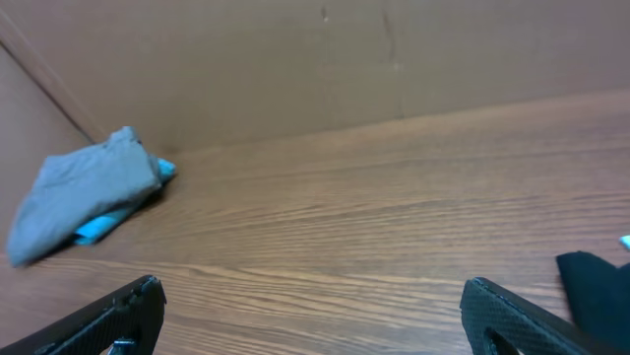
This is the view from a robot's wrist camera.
Input: Quick one: fingertip distance to the black fabric @ (596,282) (mm)?
Output: 262
